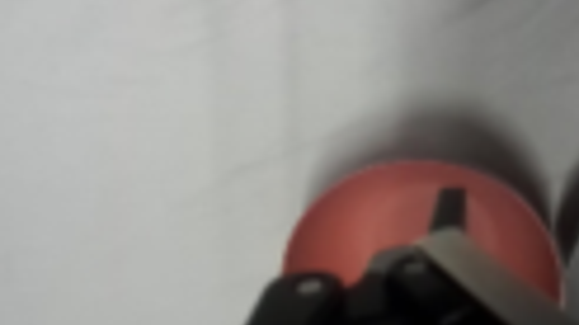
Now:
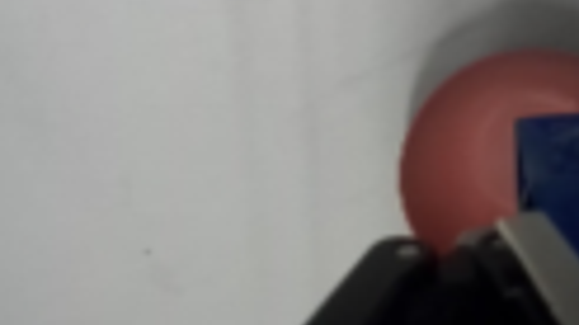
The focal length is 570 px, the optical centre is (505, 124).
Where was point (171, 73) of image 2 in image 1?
[52, 158]
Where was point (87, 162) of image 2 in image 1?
out of view
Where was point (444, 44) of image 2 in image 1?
[340, 139]
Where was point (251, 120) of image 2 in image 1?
[138, 207]
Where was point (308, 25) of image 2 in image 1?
[197, 116]
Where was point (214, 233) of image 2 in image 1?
[98, 318]
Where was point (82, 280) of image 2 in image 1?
out of view
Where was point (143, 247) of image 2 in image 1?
out of view
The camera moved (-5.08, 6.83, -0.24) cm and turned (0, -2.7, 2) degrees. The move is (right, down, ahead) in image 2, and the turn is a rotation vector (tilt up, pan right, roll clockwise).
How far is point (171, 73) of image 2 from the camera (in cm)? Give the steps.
In image 1: (52, 158)
Lens distortion: small
With the camera's turn undone = (52, 158) rotated by (0, 2.7, -2) degrees = (96, 172)
Parallax in y = 172 - 73 = 99 px
Pixels from centre = 172 - 124 = 48 px
Depth = (focal length * move down - pixels from centre * move ahead) / parallax = (570 * 6.83 - 48 * (-0.24)) / 99 = (3893.1 - (-11.52)) / 99 = 3904.62 / 99 = 39.4 cm
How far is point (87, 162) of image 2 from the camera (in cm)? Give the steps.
In image 1: out of view, so can't triangulate
Estimated depth ~ 41.4 cm
